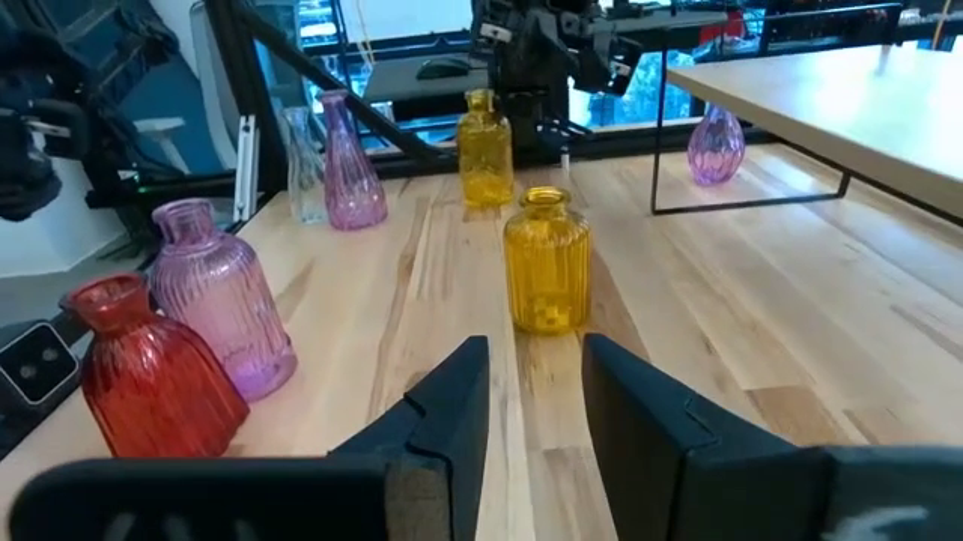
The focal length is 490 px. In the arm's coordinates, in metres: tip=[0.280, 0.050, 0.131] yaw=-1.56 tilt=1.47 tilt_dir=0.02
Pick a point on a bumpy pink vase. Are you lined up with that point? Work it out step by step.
Bumpy pink vase: pixel (208, 286)
Spot straight below the gripper: below the picture
Error right in the picture ≈ -0.183 m
Error up in the picture ≈ 0.162 m
Picture right, in the arm's axes = (cos(yaw), sin(yaw)) = (cos(-1.56), sin(-1.56)) = (0.011, -1.000)
Picture up, in the arm's axes = (-sin(yaw), cos(yaw)) = (1.000, 0.011)
Move = error right × picture right + error up × picture up = -0.183 × (0.011, -1.000) + 0.162 × (1.000, 0.011) = (0.160, 0.185) m
Goal = tip + move = (0.280, 0.050) + (0.160, 0.185) = (0.440, 0.235) m
Distance to move = √(0.160² + 0.185²) = 0.245 m
Lined up (within 0.02 m)? 0.245 ≥ 0.02, so no
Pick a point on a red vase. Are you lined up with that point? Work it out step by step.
Red vase: pixel (166, 403)
Spot straight below the gripper: below the picture
Error right in the picture ≈ -0.192 m
Error up in the picture ≈ 0.107 m
Picture right, in the arm's axes = (cos(yaw), sin(yaw)) = (cos(-1.56), sin(-1.56)) = (0.011, -1.000)
Picture up, in the arm's axes = (-sin(yaw), cos(yaw)) = (1.000, 0.011)
Move = error right × picture right + error up × picture up = -0.192 × (0.011, -1.000) + 0.107 × (1.000, 0.011) = (0.105, 0.193) m
Goal = tip + move = (0.280, 0.050) + (0.105, 0.193) = (0.385, 0.243) m
Distance to move = √(0.105² + 0.193²) = 0.220 m
Lined up (within 0.02 m)? 0.220 ≥ 0.02, so no
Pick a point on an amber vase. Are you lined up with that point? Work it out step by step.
Amber vase: pixel (546, 233)
Spot straight below the gripper: below the picture
Error right in the picture ≈ 0.019 m
Error up in the picture ≈ 0.209 m
Picture right, in the arm's axes = (cos(yaw), sin(yaw)) = (cos(-1.56), sin(-1.56)) = (0.011, -1.000)
Picture up, in the arm's axes = (-sin(yaw), cos(yaw)) = (1.000, 0.011)
Move = error right × picture right + error up × picture up = 0.019 × (0.011, -1.000) + 0.209 × (1.000, 0.011) = (0.209, -0.017) m
Goal = tip + move = (0.280, 0.050) + (0.209, -0.017) = (0.489, 0.033) m
Distance to move = √(0.209² + (-0.017)²) = 0.210 m
Lined up (within 0.02 m)? 0.210 ≥ 0.02, so no
